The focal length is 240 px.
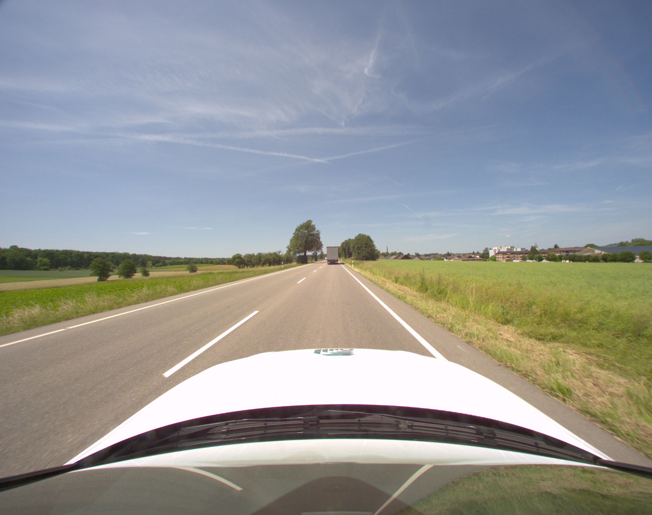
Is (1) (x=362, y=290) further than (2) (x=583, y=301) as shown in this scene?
Yes

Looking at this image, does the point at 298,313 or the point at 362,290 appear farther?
the point at 362,290

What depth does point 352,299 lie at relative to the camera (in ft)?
28.8

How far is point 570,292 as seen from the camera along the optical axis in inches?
302

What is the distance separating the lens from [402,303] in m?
7.94

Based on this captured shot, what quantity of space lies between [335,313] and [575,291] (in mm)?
7688

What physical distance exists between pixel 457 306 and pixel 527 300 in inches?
89.7

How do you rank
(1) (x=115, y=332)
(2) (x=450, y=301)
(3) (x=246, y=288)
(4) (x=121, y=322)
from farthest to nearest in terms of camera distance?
(3) (x=246, y=288) → (2) (x=450, y=301) → (4) (x=121, y=322) → (1) (x=115, y=332)

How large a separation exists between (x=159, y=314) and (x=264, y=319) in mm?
3244

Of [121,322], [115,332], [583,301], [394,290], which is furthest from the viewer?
[394,290]

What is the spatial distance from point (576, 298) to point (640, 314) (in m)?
1.38

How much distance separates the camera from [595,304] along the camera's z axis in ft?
20.2

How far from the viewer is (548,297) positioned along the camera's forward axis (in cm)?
766

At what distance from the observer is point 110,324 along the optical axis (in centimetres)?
588

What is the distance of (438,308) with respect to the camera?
7.30m

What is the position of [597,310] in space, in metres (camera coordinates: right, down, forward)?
(6.59, 1.33, 6.03)

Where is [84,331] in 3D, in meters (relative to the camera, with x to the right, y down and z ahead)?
(-5.34, 1.62, 5.30)

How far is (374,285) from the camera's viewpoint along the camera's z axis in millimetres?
13080

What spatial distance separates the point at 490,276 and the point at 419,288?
5.04m

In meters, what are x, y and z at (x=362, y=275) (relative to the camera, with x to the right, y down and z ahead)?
(2.62, 1.63, 20.30)

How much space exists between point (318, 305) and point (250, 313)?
2.15 m

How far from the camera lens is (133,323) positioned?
6004 mm

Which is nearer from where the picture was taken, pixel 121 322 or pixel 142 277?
pixel 121 322
